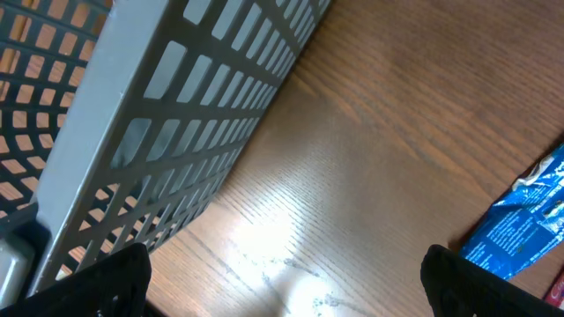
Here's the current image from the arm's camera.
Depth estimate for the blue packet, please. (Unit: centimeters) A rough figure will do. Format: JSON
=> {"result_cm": 28}
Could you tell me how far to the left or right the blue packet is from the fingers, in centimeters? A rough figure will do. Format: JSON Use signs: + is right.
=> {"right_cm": 23}
